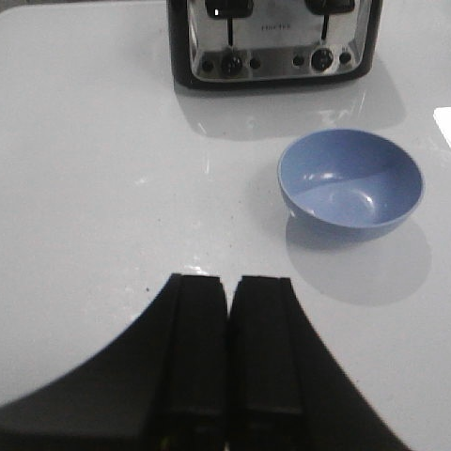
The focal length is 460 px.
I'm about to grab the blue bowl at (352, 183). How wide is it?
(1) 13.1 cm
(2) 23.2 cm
1
